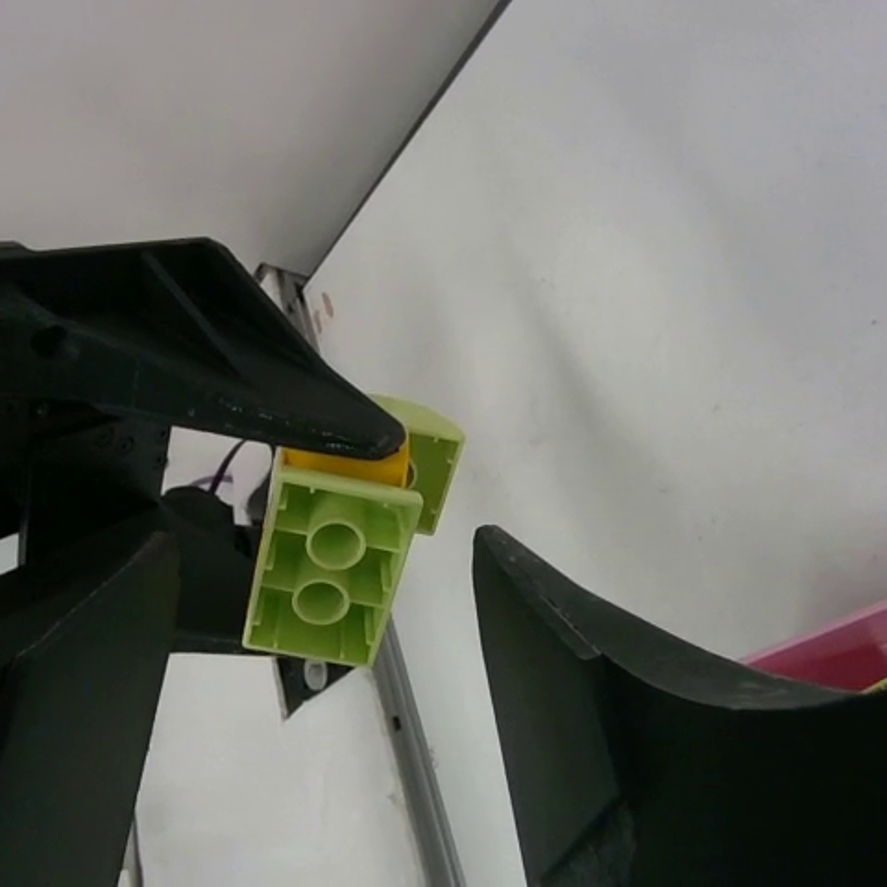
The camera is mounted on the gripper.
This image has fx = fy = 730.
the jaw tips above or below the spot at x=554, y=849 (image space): above
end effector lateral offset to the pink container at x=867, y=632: 7.0 in right
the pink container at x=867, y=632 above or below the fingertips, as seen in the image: below
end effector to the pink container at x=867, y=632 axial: 1.0 in
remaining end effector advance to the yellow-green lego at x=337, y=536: 0.5 in
